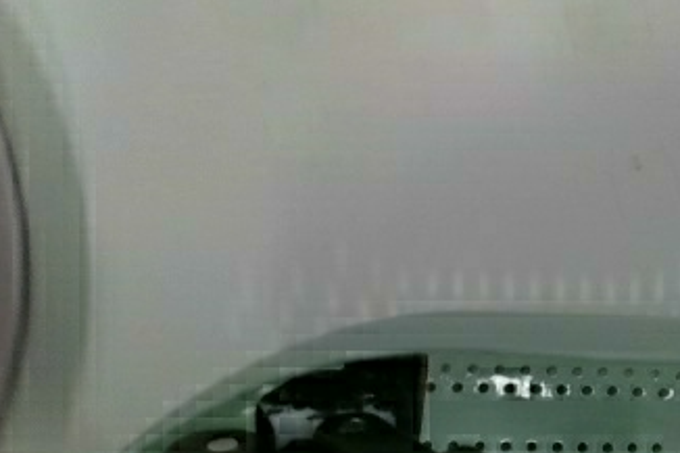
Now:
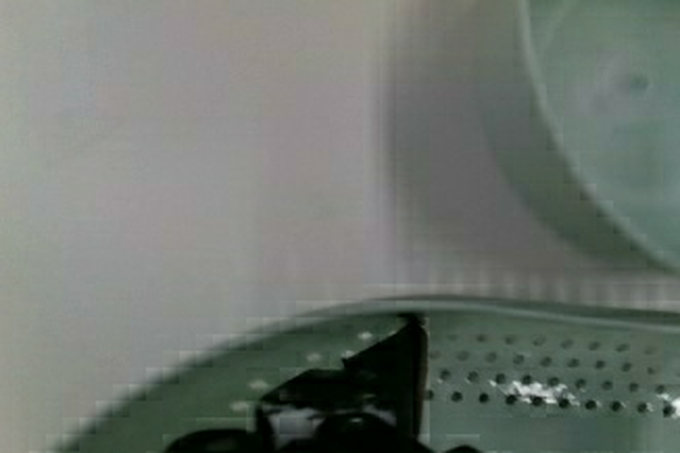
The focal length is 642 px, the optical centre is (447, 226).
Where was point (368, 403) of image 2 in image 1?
on the gripper
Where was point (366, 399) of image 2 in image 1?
on the gripper
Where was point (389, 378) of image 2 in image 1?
on the gripper
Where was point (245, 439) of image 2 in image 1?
on the gripper
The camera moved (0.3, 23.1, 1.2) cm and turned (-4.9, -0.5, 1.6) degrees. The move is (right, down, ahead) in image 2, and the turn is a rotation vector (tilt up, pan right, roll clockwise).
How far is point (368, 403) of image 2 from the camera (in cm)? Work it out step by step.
Same point in image 1: it moves with the camera, so can't triangulate
Estimated depth: about 11.7 cm
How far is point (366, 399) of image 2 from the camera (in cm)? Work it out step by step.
Same point in image 1: it moves with the camera, so can't triangulate
Estimated depth: about 11.8 cm
